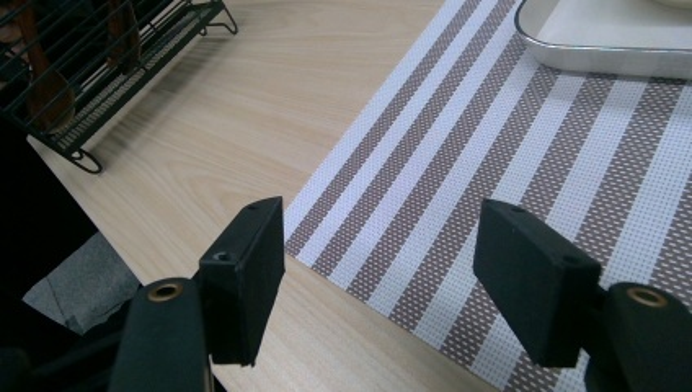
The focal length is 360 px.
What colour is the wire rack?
Black or very dark green

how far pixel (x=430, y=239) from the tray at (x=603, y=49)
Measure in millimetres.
107

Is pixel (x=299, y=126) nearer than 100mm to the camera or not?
No

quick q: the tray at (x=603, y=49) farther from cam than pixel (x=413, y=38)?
No

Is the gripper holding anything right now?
No, its fingers are open with nothing held between them.

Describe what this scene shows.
A gripper with two dark fingers is over a light wood-look surface with a striped woven mat on it. Part of a pale tray with a metallic-looking rim sits on the mat at the top right. A dark wire rack holding brown wooden utensils stands at the top left.

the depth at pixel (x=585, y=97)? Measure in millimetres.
157

